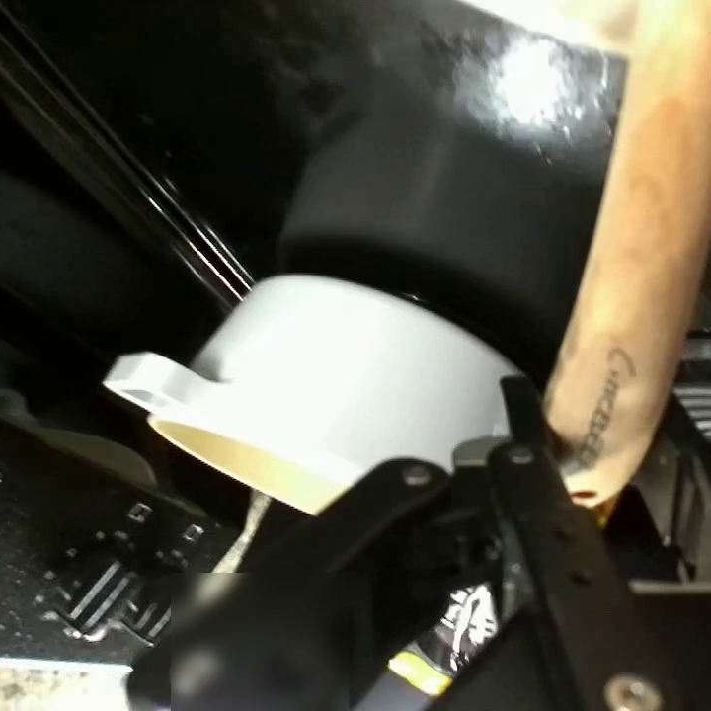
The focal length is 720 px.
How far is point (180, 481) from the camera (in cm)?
55.0
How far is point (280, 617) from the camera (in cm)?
8.9
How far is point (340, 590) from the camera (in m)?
0.095
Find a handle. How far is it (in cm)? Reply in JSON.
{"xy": [696, 42], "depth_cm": 11.1}
